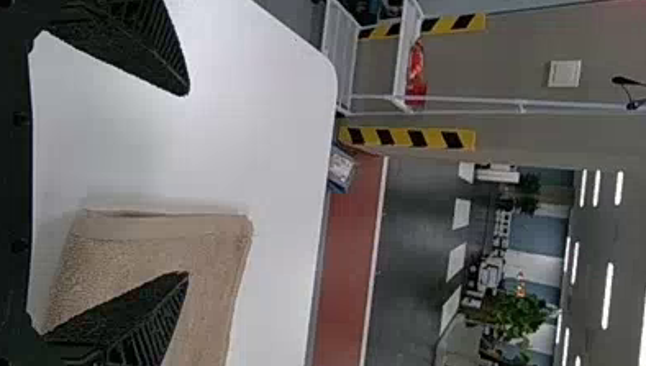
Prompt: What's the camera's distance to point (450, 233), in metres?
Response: Around 6.03m.

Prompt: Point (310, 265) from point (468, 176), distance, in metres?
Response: Around 7.22m.

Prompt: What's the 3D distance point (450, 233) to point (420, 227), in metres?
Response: Around 2.01m.

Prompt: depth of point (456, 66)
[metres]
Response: Around 1.86m.

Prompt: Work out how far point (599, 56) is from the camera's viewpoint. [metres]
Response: Around 1.54m.

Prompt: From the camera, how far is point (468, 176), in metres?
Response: Around 7.08m.

